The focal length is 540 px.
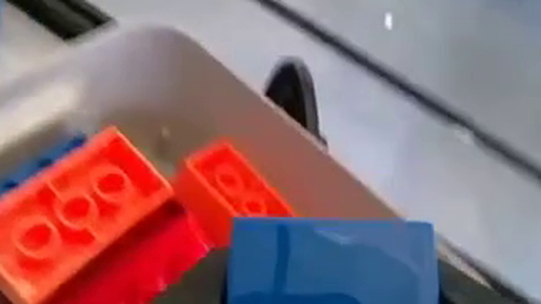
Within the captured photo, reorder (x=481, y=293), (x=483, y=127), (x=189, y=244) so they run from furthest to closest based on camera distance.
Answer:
(x=483, y=127) → (x=189, y=244) → (x=481, y=293)

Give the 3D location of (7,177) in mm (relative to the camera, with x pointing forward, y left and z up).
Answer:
(217, 107, -10)

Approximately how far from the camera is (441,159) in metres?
1.67

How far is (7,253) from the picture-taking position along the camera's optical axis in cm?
16.9

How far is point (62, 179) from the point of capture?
0.19 meters

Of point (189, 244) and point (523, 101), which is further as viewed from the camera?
point (523, 101)

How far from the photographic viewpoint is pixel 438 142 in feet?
5.61

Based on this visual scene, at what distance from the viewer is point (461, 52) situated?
203.7cm

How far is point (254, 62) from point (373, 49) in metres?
0.47

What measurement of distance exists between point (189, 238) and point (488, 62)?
81.89 inches

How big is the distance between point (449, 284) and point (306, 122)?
0.21 metres

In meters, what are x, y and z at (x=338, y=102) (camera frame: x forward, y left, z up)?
(1.664, -0.203, 0.148)

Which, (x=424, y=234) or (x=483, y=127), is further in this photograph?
(x=483, y=127)

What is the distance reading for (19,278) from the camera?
166mm

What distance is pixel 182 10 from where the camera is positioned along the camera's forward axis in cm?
168.7

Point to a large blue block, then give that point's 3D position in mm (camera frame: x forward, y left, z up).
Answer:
(331,284), at (78, -9, -19)

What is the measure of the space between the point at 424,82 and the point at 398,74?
0.10 meters

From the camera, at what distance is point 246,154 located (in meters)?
0.24

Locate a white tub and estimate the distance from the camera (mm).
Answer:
(144, 67), 240 mm
